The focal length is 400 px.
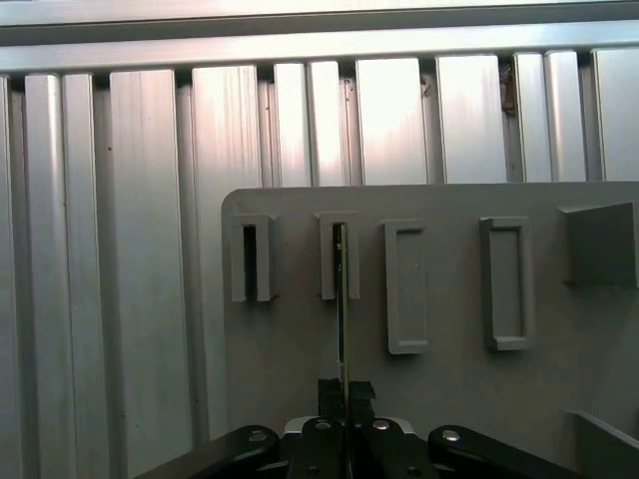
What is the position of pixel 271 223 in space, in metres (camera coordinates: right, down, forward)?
(-0.020, -0.009, 0.167)

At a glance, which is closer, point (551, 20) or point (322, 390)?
point (322, 390)

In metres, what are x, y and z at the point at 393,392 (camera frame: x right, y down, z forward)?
(0.035, 0.067, 0.180)

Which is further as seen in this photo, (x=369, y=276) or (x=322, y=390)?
(x=369, y=276)

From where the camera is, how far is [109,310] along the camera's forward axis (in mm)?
187

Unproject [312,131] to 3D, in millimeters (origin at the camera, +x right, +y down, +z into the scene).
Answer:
(-3, -55, 192)

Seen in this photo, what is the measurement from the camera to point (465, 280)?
18.2 cm

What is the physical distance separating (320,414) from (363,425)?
2.4 centimetres

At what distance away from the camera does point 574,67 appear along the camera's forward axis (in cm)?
19.4

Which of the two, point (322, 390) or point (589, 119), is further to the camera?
point (589, 119)

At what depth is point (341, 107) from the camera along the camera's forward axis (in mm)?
194

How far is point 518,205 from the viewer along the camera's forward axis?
18.4 cm

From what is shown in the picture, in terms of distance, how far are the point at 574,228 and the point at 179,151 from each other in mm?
188

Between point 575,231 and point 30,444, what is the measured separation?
10.67 inches

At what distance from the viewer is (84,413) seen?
0.185 m

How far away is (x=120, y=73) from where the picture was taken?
7.48 inches

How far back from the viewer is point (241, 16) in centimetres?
19.1

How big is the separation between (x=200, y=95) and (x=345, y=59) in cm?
7.3

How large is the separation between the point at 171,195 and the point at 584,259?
191mm

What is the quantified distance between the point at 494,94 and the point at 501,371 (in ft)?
0.437

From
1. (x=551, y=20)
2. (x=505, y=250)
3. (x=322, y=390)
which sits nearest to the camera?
(x=322, y=390)

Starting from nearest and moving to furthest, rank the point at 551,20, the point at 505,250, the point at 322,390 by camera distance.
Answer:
the point at 322,390, the point at 505,250, the point at 551,20

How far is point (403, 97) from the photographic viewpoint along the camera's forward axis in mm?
192
